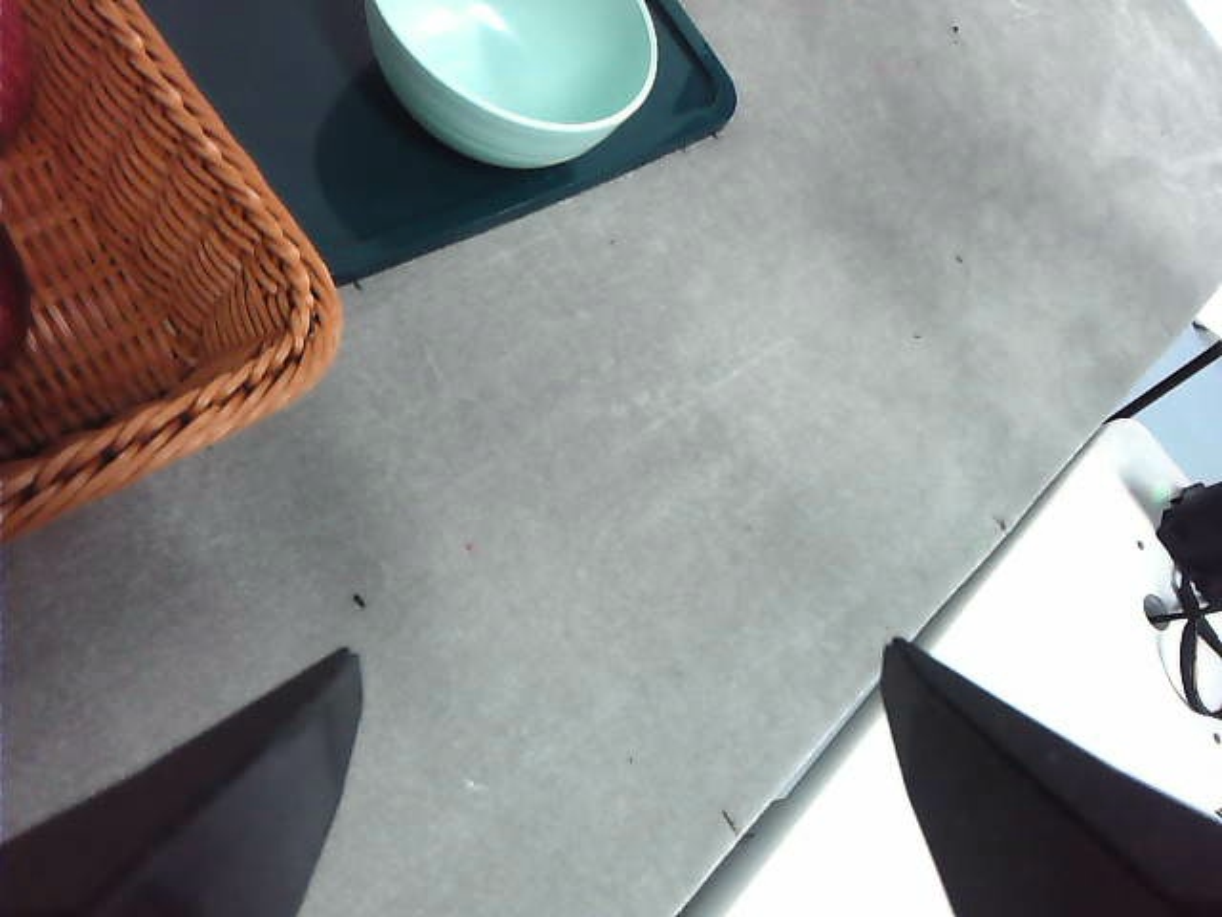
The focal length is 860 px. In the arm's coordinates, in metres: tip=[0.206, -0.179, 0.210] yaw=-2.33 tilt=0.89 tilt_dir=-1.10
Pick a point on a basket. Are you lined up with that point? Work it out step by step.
Basket: at (188, 314)
Where the gripper would land if it went straight down: (405, 797)
Error right in the image ~ -0.090 m
Error up in the image ~ 0.143 m
Image right, in the arm's axes = (cos(yaw), sin(yaw)) = (cos(-2.33), sin(-2.33)) = (-0.688, -0.725)
Image up, in the arm's axes = (-sin(yaw), cos(yaw)) = (0.725, -0.688)
Move = error right * image right + error up * image up = -0.090 * (-0.688, -0.725) + 0.143 * (0.725, -0.688) = (0.166, -0.033) m
Target = tip + move = (0.206, -0.179) + (0.166, -0.033) = (0.372, -0.212) m
Length of the move = sqrt(0.166**2 + (-0.033)**2) = 0.169 m
Lined up (within 0.02 m)? 0.169 >= 0.02, so no
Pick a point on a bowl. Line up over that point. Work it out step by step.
Bowl: at (520, 85)
Where the gripper would land if it went straight down: (405, 797)
Error right in the image ~ 0.017 m
Error up in the image ~ 0.308 m
Image right, in the arm's axes = (cos(yaw), sin(yaw)) = (cos(-2.33), sin(-2.33)) = (-0.688, -0.725)
Image up, in the arm's axes = (-sin(yaw), cos(yaw)) = (0.725, -0.688)
Move = error right * image right + error up * image up = 0.017 * (-0.688, -0.725) + 0.308 * (0.725, -0.688) = (0.212, -0.224) m
Target = tip + move = (0.206, -0.179) + (0.212, -0.224) = (0.418, -0.403) m
Length of the move = sqrt(0.212**2 + (-0.224)**2) = 0.308 m
Already lined up (within 0.02 m)? 0.308 >= 0.02, so no
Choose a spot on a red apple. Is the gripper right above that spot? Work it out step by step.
Red apple: at (14, 39)
Where the gripper would land if it went straight down: (405, 797)
Error right in the image ~ -0.145 m
Error up in the image ~ 0.192 m
Image right, in the arm's axes = (cos(yaw), sin(yaw)) = (cos(-2.33), sin(-2.33)) = (-0.688, -0.725)
Image up, in the arm's axes = (-sin(yaw), cos(yaw)) = (0.725, -0.688)
Move = error right * image right + error up * image up = -0.145 * (-0.688, -0.725) + 0.192 * (0.725, -0.688) = (0.239, -0.027) m
Target = tip + move = (0.206, -0.179) + (0.239, -0.027) = (0.445, -0.206) m
Length of the move = sqrt(0.239**2 + (-0.027)**2) = 0.241 m
Lined up (within 0.02 m)? 0.241 >= 0.02, so no
